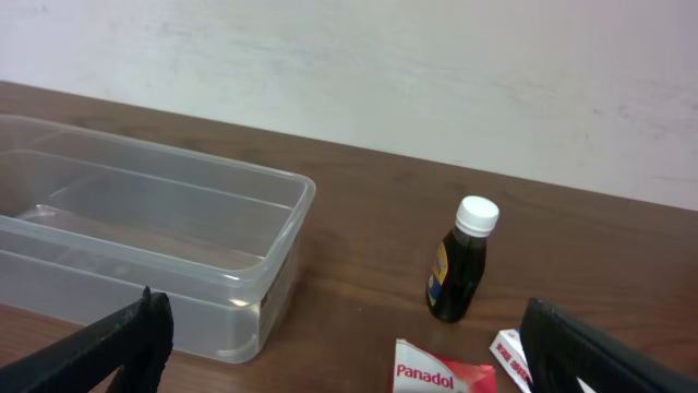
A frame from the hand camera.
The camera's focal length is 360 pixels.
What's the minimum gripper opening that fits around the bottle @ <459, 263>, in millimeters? About 39 mm across.
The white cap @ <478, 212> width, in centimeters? Just about 2.9 cm.
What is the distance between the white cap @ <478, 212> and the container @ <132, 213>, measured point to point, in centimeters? Somewhere around 32.4 cm.
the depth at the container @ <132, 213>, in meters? About 0.351 m from the camera.
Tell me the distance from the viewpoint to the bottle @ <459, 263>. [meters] Maybe 0.287 m.
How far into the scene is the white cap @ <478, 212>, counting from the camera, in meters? About 0.270 m.
